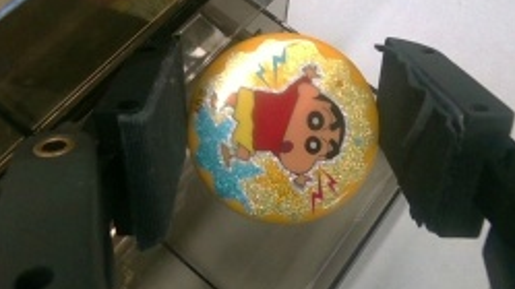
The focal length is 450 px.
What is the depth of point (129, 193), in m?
0.078
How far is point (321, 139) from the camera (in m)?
0.092
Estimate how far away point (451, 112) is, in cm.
7.6
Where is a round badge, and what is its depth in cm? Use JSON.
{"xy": [284, 108], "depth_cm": 9.2}
